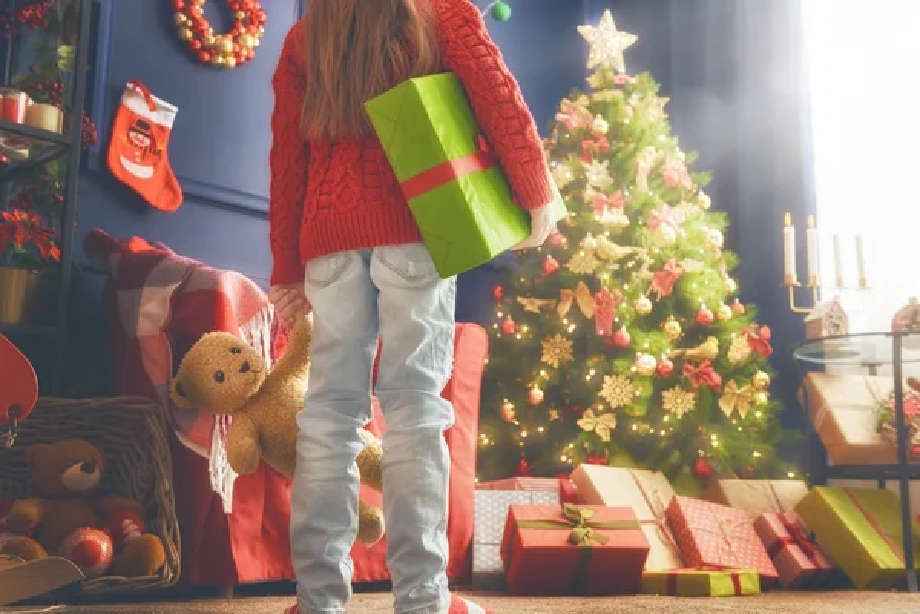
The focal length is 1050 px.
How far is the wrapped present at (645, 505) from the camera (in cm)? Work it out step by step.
Edge pixels: (586, 463), (680, 568)
Physical size ≈ 38.4 cm
Size in the image = √((680 - 586)² + (568 - 463)²) = 141 px
Depth = focal length × physical size / size in the image = 1050 × 38.4 / 141 = 286.0 cm
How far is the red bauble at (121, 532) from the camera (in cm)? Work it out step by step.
Edge pixels: (110, 535), (140, 518)
Physical size ≈ 6.5 cm
Size in the image = √((140 - 110)² + (535 - 518)²) = 34 px
Depth = focal length × physical size / size in the image = 1050 × 6.5 / 34 = 200.7 cm
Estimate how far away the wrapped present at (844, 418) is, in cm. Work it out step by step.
Edge pixels: (803, 388), (892, 388)
Physical size ≈ 27.6 cm
Size in the image = 892 - 803 = 89 px
Depth = focal length × physical size / size in the image = 1050 × 27.6 / 89 = 325.6 cm
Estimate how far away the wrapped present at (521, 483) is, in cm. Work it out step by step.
Edge pixels: (475, 488), (577, 489)
Physical size ≈ 27.1 cm
Size in the image = √((577 - 475)² + (489 - 488)²) = 102 px
Depth = focal length × physical size / size in the image = 1050 × 27.1 / 102 = 279.0 cm
